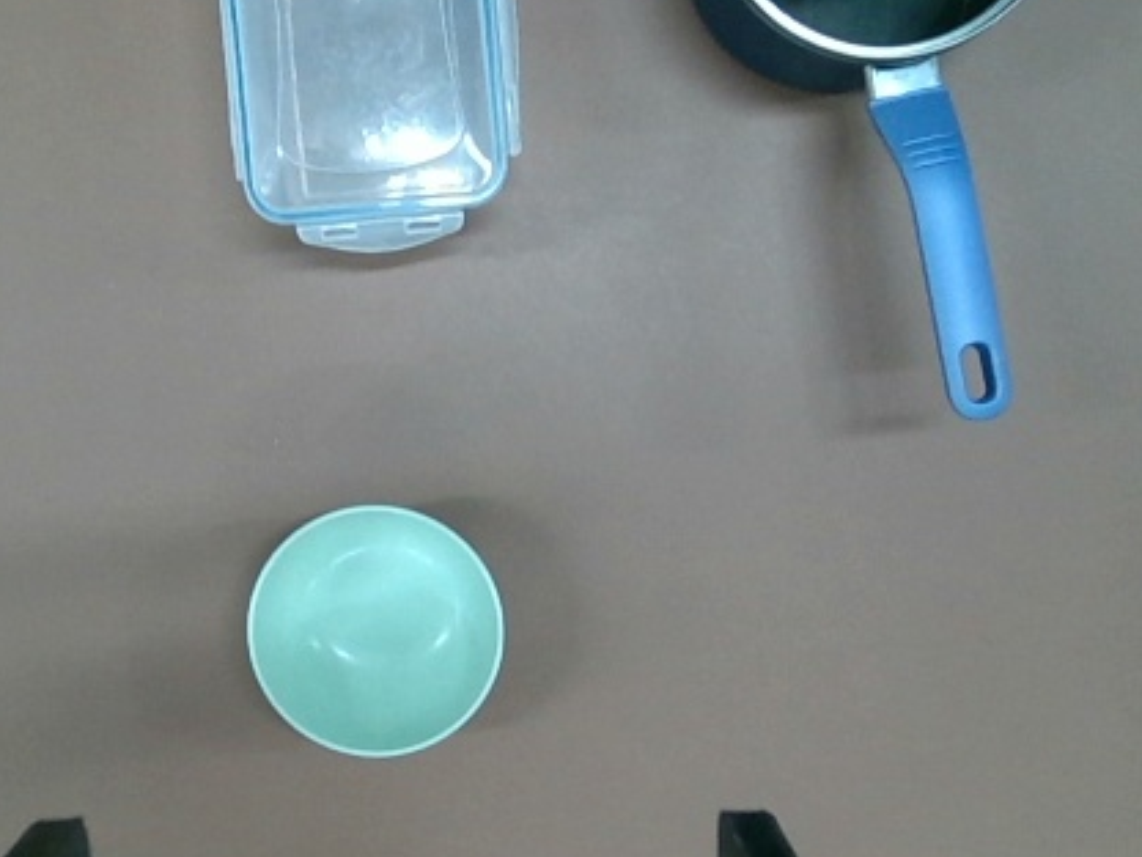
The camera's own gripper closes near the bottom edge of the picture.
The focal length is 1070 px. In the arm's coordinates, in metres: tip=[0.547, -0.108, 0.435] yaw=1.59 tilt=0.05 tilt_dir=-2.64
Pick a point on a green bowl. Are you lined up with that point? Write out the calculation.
Green bowl: pixel (374, 605)
Going straight down, the gripper lands at: (469, 498)
Gap right in the image ≈ -0.054 m
Gap up in the image ≈ -0.059 m
Image right, in the arm's axes = (cos(yaw), sin(yaw)) = (cos(1.59), sin(1.59)) = (-0.019, 1.000)
Image up, in the arm's axes = (-sin(yaw), cos(yaw)) = (-1.000, -0.019)
Move = gap right * image right + gap up * image up = -0.054 * (-0.019, 1.000) + (-0.059) * (-1.000, -0.019) = (0.060, -0.053) m
Goal = tip + move = (0.547, -0.108) + (0.060, -0.053) = (0.607, -0.161) m
Distance to move = sqrt(0.060^2 + (-0.053)^2) = 0.080 m
Lined up (within 0.02 m)? 0.080 >= 0.02, so no
